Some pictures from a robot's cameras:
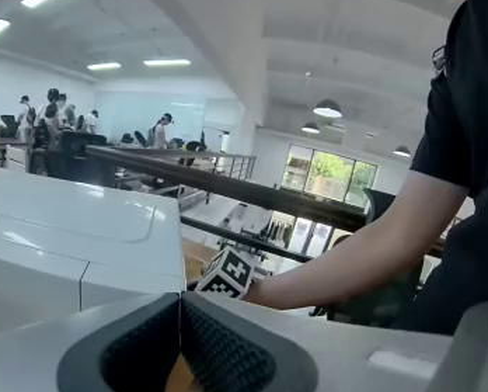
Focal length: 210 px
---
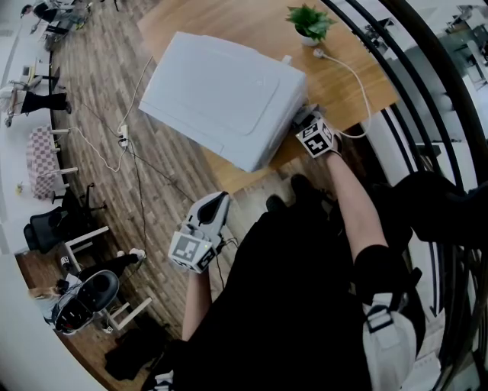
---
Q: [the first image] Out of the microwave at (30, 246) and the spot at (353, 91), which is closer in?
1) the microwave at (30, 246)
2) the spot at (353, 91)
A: 1
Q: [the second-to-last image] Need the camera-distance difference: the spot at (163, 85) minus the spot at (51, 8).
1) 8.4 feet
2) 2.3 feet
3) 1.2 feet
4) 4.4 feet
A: 1
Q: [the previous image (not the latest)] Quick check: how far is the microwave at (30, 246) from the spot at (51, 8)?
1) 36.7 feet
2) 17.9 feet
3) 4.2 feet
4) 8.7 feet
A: 2
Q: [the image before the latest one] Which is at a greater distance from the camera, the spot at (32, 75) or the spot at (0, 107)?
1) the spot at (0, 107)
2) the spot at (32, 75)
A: 2
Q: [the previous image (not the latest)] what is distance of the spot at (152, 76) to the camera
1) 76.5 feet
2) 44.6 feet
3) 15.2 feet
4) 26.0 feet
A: 3
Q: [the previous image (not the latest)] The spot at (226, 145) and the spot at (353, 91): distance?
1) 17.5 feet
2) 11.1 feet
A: 2
